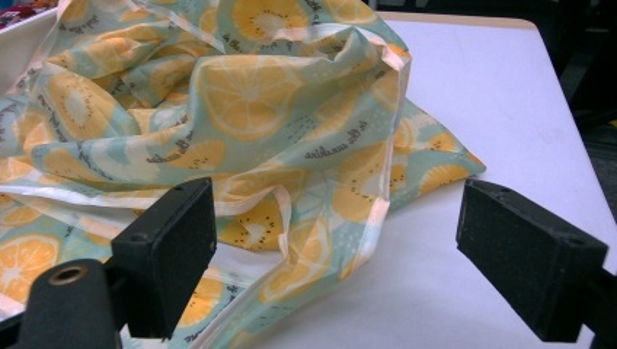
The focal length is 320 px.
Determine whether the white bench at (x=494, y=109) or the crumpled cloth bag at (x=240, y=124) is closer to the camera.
The crumpled cloth bag.
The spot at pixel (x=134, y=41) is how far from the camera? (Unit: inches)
~10.2 inches.
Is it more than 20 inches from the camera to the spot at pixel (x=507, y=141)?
No.
